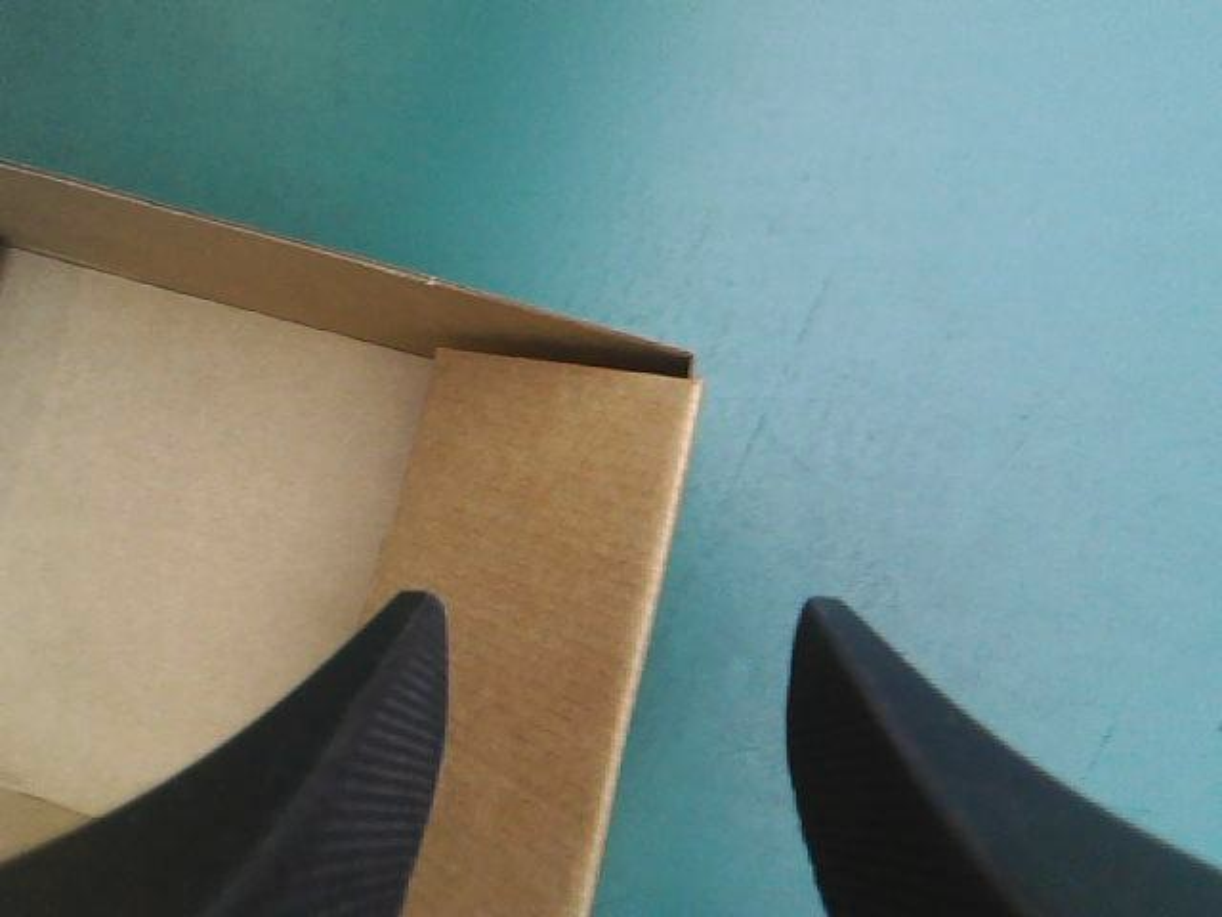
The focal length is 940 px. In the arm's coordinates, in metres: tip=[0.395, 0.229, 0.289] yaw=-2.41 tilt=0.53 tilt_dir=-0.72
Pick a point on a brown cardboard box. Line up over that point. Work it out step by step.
Brown cardboard box: pixel (264, 434)
Where the gripper would land: (638, 621)
Gap right in the image ≈ -0.131 m
Gap up in the image ≈ 0.055 m
Image right, in the arm's axes = (cos(yaw), sin(yaw)) = (cos(-2.41), sin(-2.41)) = (-0.744, -0.668)
Image up, in the arm's axes = (-sin(yaw), cos(yaw)) = (0.668, -0.744)
Move = gap right × image right + gap up × image up = -0.131 × (-0.744, -0.668) + 0.055 × (0.668, -0.744) = (0.134, 0.047) m
New position = tip + move = (0.395, 0.229) + (0.134, 0.047) = (0.529, 0.276) m
Distance to move = √(0.134² + 0.047²) = 0.142 m
Lined up to begin with (within 0.02 m)? 0.142 ≥ 0.02, so no
